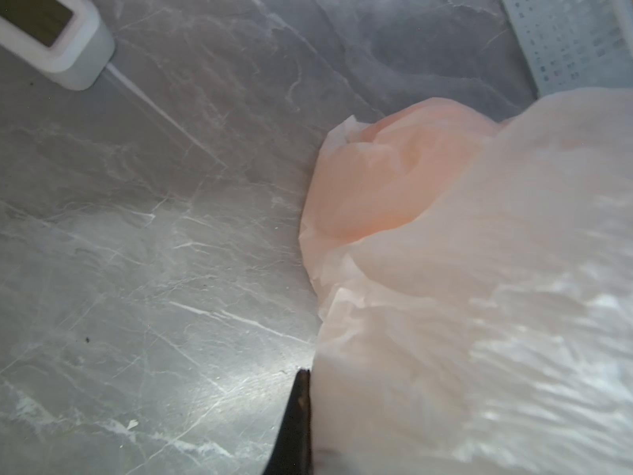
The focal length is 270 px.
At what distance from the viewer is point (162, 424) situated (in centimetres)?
21.6

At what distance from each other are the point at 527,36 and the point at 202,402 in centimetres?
49.8

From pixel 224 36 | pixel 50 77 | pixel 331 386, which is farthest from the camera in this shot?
pixel 224 36

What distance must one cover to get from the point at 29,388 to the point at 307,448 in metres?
0.246

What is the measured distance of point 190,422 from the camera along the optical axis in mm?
223

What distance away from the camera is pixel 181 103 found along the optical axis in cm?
21.8

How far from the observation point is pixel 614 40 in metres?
0.244

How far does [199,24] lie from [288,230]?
18.1 cm

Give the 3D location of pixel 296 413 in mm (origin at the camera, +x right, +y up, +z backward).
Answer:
(-6, -46, -75)

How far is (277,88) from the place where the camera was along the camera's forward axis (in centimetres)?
24.2

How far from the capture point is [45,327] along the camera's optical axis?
0.192 meters

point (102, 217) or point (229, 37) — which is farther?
point (229, 37)

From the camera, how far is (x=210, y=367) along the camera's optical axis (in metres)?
0.227

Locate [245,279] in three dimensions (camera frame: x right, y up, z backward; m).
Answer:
(-0.063, -0.034, -0.235)

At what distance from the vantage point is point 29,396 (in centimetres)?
19.0

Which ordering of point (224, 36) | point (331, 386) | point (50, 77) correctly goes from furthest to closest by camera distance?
point (224, 36), point (50, 77), point (331, 386)

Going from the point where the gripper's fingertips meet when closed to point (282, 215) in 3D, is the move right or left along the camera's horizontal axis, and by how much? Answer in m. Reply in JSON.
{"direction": "left", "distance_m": 0.029}

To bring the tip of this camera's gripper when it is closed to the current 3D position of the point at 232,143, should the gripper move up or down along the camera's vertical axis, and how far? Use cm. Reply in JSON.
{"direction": "up", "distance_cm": 12.7}

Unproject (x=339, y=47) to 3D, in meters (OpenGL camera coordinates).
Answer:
(0.023, 0.176, -0.260)

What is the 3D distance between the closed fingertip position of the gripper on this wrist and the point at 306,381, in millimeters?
11

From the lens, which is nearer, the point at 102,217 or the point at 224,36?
the point at 102,217

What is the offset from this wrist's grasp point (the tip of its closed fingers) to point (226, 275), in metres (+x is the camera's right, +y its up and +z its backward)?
(-0.076, 0.019, -0.135)

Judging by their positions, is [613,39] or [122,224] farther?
[613,39]

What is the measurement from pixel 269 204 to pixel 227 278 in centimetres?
7.1

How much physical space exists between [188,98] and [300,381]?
22.6 cm

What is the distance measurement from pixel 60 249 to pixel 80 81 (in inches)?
4.58

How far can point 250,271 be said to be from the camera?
23.6 centimetres
